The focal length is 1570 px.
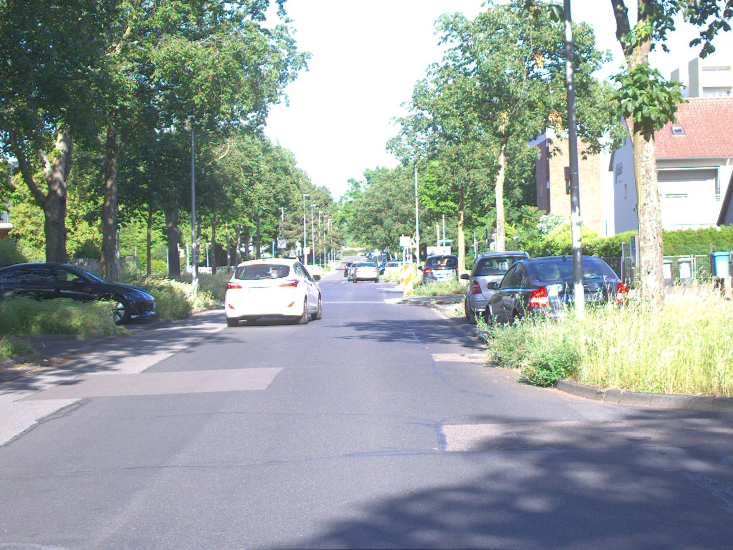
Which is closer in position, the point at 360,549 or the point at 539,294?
the point at 360,549

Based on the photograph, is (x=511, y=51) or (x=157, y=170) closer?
(x=511, y=51)

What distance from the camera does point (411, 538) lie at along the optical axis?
8.15 metres

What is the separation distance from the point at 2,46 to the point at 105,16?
2.41m

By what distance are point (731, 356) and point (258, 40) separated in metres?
25.1

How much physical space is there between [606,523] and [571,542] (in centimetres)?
61

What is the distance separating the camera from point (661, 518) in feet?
28.5

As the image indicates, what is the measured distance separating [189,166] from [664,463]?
48099mm

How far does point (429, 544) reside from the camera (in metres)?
8.00

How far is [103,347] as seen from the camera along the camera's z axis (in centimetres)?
2760

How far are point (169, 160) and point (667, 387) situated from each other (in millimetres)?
43844

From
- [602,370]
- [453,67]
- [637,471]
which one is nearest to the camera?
[637,471]

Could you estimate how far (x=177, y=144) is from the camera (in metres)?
57.1

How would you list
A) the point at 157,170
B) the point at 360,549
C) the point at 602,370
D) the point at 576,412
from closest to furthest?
the point at 360,549
the point at 576,412
the point at 602,370
the point at 157,170

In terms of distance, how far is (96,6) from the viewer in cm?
2680

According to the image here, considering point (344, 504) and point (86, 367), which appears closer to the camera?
point (344, 504)

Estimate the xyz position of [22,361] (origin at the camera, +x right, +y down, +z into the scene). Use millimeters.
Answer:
(-5063, 1270, 23141)

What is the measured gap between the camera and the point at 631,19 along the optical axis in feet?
62.7

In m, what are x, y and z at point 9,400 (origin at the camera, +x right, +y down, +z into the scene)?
(-3.96, 1.38, 17.44)

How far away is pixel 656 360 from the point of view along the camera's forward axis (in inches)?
630

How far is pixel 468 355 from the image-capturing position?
24076 millimetres

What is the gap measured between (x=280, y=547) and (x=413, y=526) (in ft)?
3.06

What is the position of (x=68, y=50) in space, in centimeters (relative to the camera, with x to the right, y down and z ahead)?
(-572, -429, 3017)
